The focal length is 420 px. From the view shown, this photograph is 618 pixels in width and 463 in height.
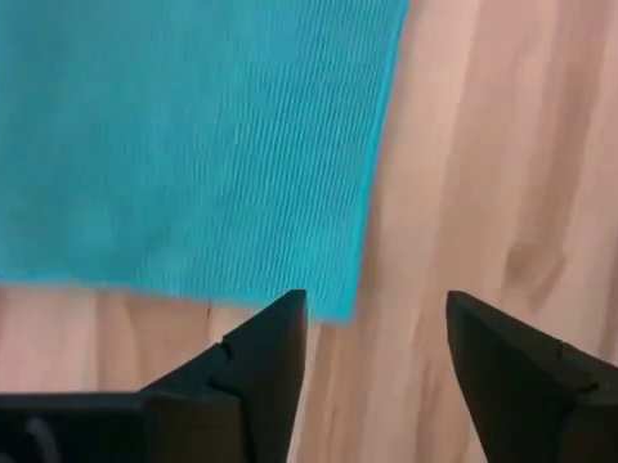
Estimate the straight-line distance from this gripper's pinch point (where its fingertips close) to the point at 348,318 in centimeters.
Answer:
7.3

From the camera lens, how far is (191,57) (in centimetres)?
15.2

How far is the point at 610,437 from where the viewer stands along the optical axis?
0.156ft

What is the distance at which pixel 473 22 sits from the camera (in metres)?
0.18

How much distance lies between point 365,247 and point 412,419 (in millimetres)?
88

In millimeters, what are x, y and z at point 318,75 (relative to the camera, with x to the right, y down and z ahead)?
(4, -62, 164)

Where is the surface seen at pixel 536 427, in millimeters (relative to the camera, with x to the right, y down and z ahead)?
(36, 31, 63)

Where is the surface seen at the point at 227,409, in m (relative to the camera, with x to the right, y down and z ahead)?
(-0.010, 0.023, 0.054)

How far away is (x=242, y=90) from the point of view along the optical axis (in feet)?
0.52

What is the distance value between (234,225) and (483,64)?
0.13 meters

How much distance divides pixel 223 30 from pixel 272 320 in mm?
116

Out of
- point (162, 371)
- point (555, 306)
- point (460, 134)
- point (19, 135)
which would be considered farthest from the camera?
point (555, 306)

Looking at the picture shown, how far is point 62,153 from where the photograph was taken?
0.14 meters

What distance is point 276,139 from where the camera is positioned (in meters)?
0.16

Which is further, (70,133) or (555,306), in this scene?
(555,306)

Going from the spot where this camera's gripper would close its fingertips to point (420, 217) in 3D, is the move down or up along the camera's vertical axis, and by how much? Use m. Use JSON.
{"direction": "up", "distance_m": 0.026}

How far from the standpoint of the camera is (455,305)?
9.6cm

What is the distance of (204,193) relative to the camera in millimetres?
158

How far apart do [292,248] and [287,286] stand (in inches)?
0.60

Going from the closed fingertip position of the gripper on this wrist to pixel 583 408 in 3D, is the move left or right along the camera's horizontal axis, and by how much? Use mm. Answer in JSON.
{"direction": "right", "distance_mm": 18}

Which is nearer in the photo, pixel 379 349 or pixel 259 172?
pixel 259 172

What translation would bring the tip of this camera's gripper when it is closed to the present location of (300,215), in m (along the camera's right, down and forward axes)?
(-0.021, -0.027, 0.060)

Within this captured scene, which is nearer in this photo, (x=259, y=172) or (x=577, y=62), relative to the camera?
(x=259, y=172)

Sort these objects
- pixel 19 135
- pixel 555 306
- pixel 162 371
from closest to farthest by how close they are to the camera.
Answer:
pixel 19 135, pixel 162 371, pixel 555 306

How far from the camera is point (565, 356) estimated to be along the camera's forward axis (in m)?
0.07

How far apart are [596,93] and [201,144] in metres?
0.20

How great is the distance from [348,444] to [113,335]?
0.11m
